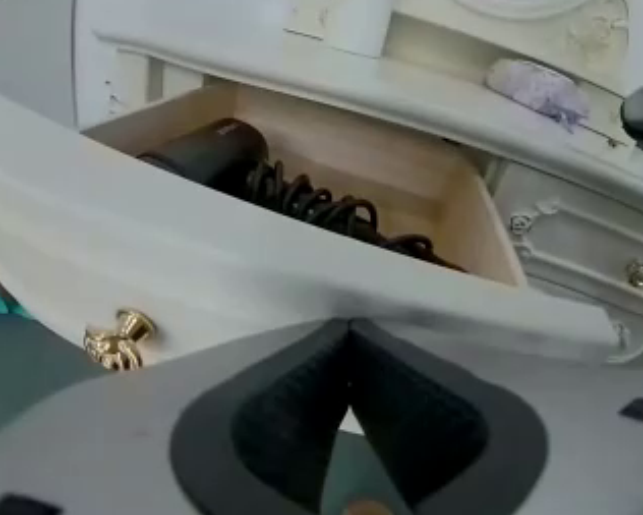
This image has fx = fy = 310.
From where this photo was taken, how far away is pixel 613,204? [millimetres] Answer: The distance from the camera to pixel 613,204 is 237 millimetres.
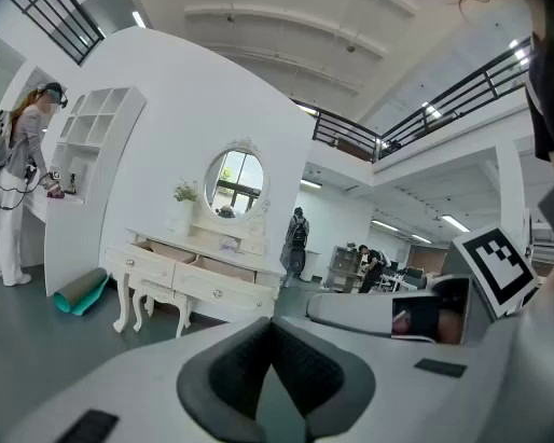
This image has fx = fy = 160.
From where this photo was taken, how far away is pixel 285,341? [millimetres] Answer: The distance from the camera to pixel 285,341 is 84 millimetres.
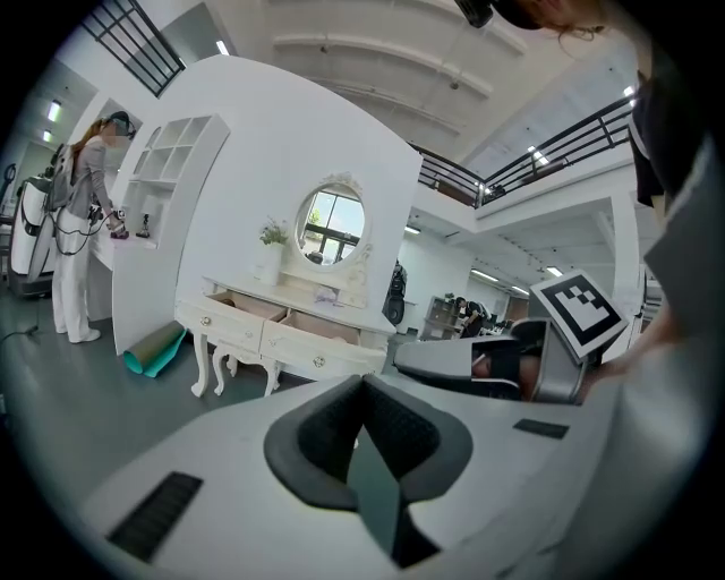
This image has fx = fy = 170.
From where this photo was taken, how far away is pixel 269,250? [millimetres] Answer: The distance from the camera to pixel 269,250 is 870 millimetres.
